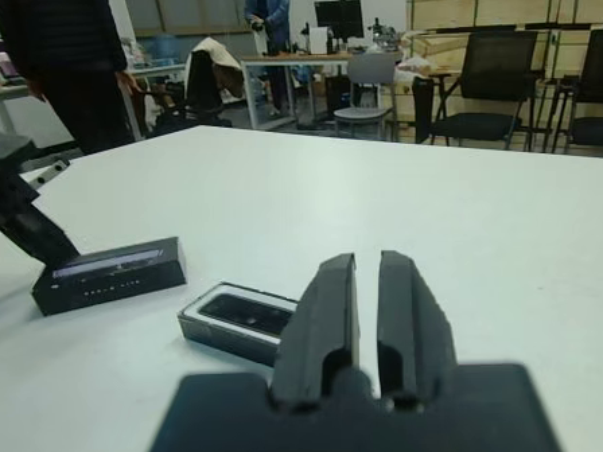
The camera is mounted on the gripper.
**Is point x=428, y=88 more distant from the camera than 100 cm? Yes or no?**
yes

